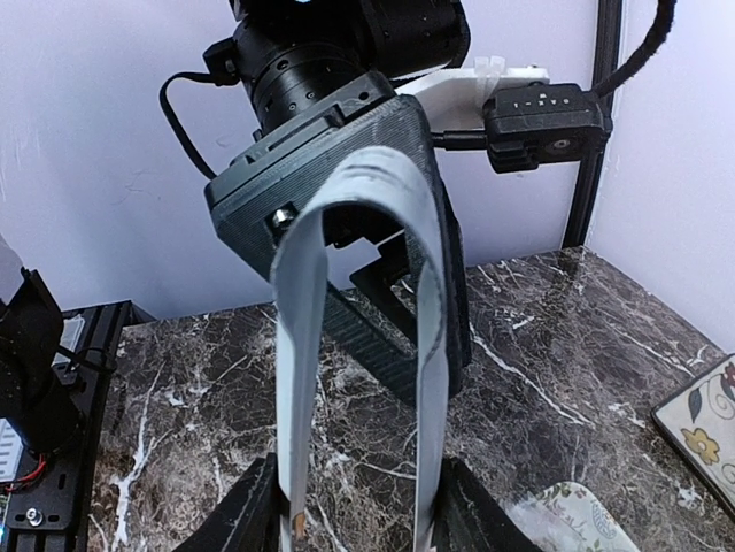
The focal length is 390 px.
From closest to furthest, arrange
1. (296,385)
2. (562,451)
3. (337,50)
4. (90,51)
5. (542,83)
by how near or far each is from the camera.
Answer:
(296,385) < (542,83) < (337,50) < (562,451) < (90,51)

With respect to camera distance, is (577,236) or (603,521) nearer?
(603,521)

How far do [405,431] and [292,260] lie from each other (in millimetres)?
280

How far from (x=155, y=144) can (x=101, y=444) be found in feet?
1.018

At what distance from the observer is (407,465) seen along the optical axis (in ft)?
0.912

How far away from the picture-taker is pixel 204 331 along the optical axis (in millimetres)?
411

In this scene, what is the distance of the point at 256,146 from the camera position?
11.6 cm

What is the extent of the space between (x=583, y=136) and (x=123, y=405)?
1.310 feet

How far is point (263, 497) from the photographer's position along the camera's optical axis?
0.249 feet

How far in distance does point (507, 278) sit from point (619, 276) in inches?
7.86

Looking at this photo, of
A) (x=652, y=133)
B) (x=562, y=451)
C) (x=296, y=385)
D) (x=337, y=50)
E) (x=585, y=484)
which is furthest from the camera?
(x=652, y=133)

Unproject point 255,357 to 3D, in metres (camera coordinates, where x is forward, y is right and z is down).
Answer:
(0.380, -0.101, 0.080)

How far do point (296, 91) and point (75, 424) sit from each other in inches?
12.44

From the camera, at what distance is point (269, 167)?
103 mm

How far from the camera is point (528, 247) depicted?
0.627 m

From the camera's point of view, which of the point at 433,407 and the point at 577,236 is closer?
the point at 433,407

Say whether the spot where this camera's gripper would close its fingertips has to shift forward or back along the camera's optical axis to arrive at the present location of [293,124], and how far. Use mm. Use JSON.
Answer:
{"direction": "forward", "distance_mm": 25}

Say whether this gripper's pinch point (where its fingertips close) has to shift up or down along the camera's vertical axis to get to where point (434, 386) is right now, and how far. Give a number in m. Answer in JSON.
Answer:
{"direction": "up", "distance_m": 0.030}

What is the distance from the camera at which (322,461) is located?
0.920ft

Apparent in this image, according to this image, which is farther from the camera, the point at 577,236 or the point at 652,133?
the point at 577,236

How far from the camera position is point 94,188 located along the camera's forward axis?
0.377 meters

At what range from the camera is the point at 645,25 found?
39.5 cm

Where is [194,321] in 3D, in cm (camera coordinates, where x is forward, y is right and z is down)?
(42.8, -18.8, 5.1)

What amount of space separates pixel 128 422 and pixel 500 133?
356 mm

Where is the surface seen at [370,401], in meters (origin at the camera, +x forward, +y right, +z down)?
(0.334, 0.012, 0.109)

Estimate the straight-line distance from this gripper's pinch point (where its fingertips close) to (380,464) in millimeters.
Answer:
207

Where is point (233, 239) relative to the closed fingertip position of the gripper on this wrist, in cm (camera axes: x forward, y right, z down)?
(1.2, -3.5, -6.2)
